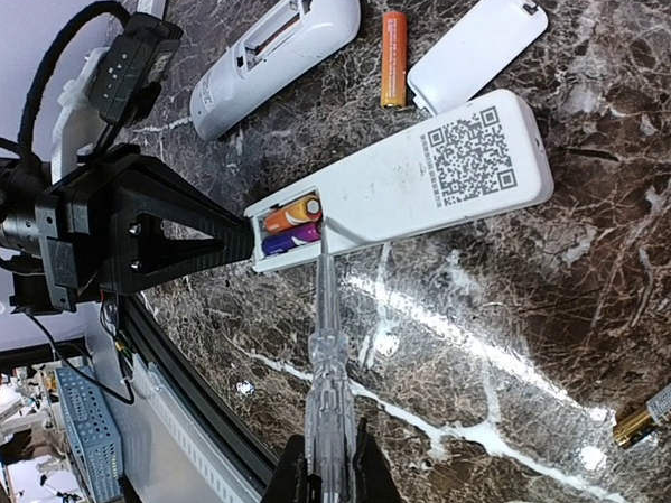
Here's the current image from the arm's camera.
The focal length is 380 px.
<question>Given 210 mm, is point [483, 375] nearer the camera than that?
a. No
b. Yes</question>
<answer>b.</answer>
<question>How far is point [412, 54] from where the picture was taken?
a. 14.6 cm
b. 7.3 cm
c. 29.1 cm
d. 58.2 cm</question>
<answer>a.</answer>
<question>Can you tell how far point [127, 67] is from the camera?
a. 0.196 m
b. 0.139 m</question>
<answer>b.</answer>
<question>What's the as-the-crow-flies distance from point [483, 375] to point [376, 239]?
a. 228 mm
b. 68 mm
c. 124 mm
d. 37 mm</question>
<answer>b.</answer>
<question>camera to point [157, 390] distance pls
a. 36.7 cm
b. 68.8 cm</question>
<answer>a.</answer>
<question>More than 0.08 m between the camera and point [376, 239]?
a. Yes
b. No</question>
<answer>a.</answer>
